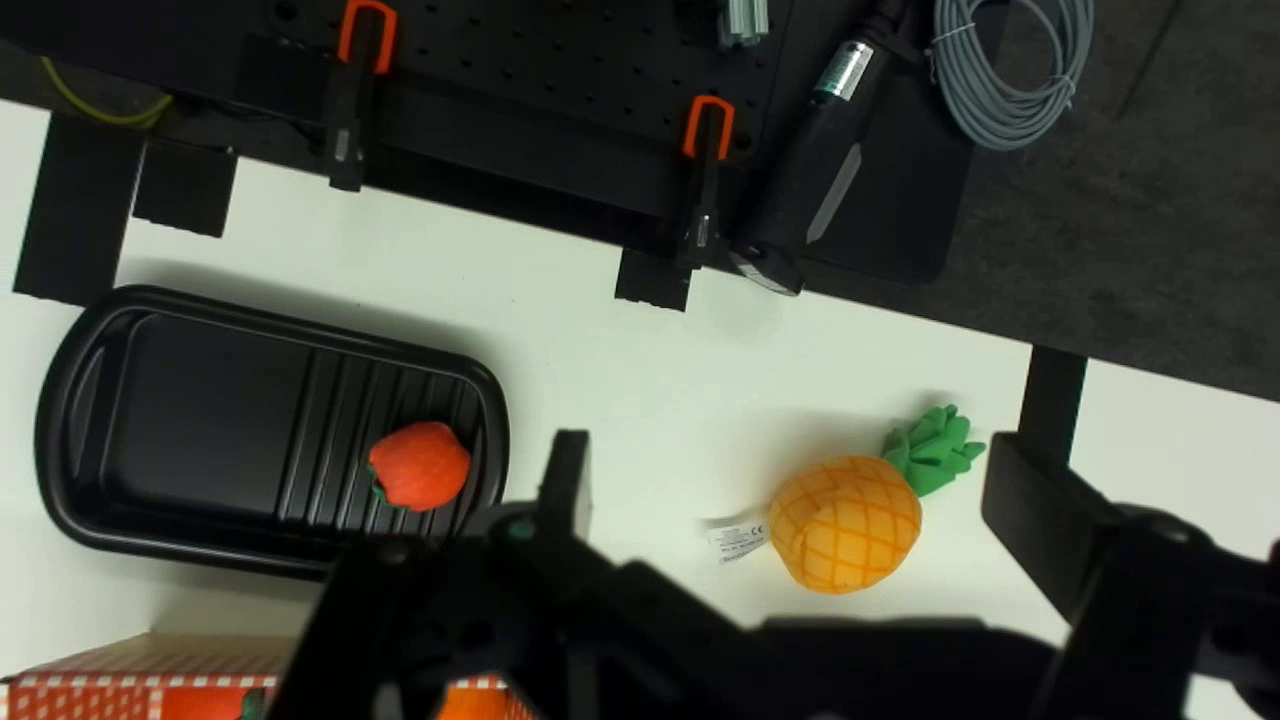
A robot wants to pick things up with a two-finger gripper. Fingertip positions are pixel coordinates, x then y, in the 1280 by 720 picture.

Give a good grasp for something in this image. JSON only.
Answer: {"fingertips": [[327, 383], [340, 291]]}

